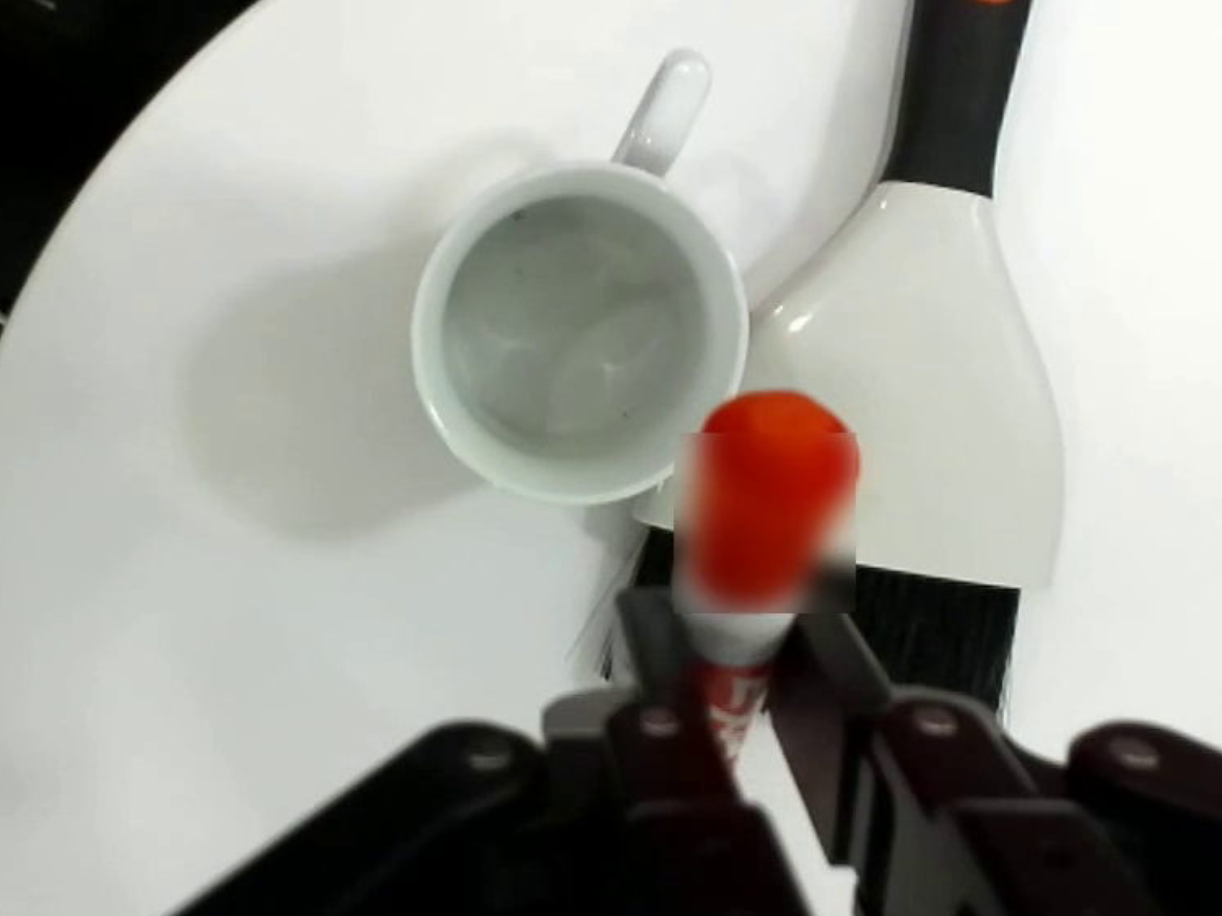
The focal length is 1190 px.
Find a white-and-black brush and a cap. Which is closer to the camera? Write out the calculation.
White-and-black brush: at (918, 389), depth ~ 41.6 cm
Cap: at (768, 475), depth ~ 13.5 cm
Compare the depths: 13.5 < 41.6
Closer to the camera: cap
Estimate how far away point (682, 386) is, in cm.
34.8
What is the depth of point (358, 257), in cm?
40.9
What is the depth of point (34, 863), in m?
0.449
